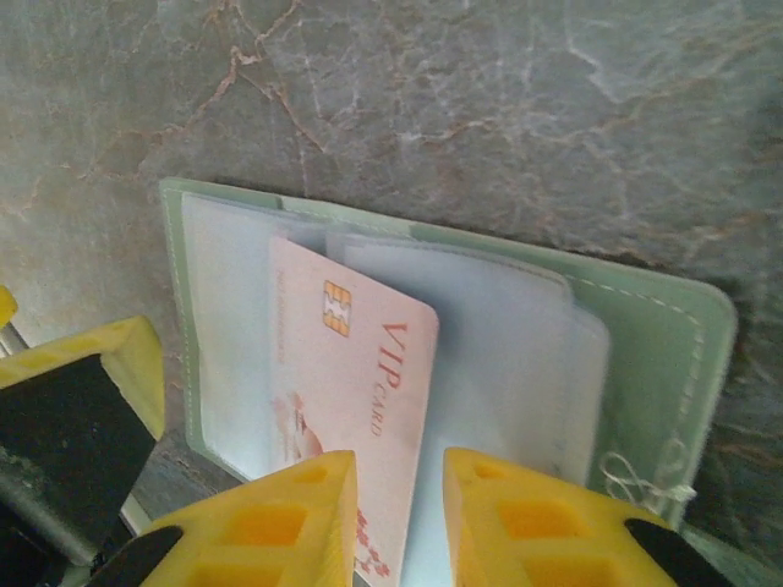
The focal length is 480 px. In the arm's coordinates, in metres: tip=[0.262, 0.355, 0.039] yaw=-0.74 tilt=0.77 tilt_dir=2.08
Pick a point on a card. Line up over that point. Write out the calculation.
Card: at (355, 341)
Spot straight below the gripper: (448, 436)
Gap right in the picture ~ -0.025 m
Gap up in the picture ~ 0.017 m
Picture right, in the arm's axes = (cos(yaw), sin(yaw)) = (cos(-0.74), sin(-0.74)) = (0.738, -0.674)
Picture up, in the arm's axes = (-sin(yaw), cos(yaw)) = (0.674, 0.738)
Move = gap right * picture right + gap up * picture up = -0.025 * (0.738, -0.674) + 0.017 * (0.674, 0.738) = (-0.007, 0.029) m
Goal = tip + move = (0.262, 0.355) + (-0.007, 0.029) = (0.255, 0.384) m
Length of the move = sqrt((-0.007)**2 + 0.029**2) = 0.030 m
Lined up already (within 0.02 m)? 0.030 >= 0.02, so no
